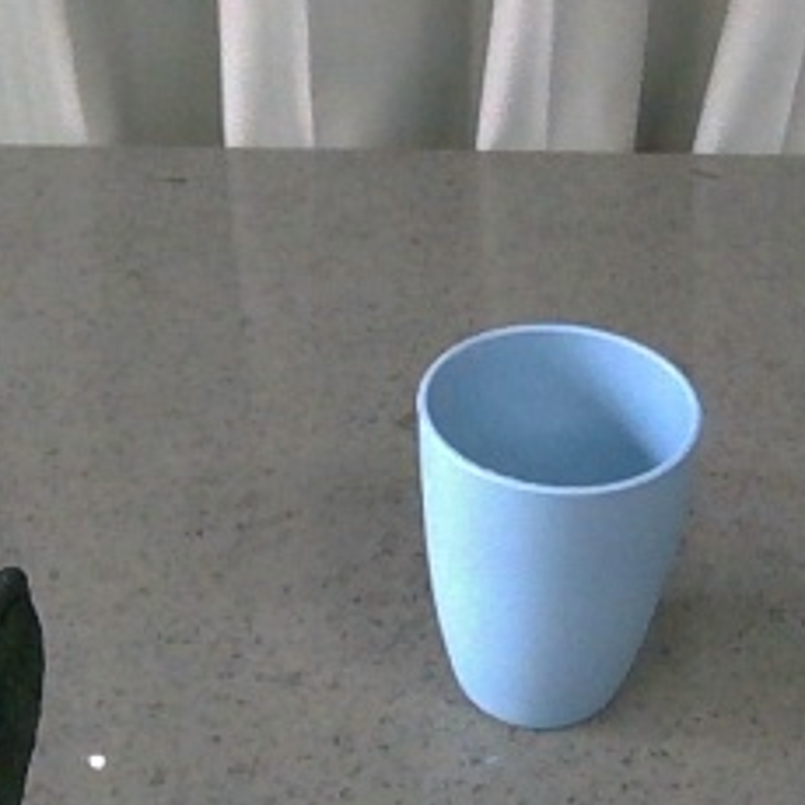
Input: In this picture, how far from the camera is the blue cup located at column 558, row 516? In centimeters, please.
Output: 35.6 cm
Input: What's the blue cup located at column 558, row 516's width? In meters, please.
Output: 0.070 m
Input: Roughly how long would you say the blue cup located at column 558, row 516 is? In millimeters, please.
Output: 118 mm
